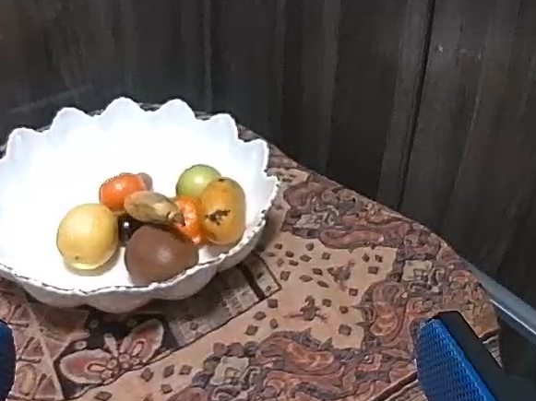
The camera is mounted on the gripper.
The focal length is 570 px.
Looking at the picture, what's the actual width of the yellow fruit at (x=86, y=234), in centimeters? ~5.3 cm
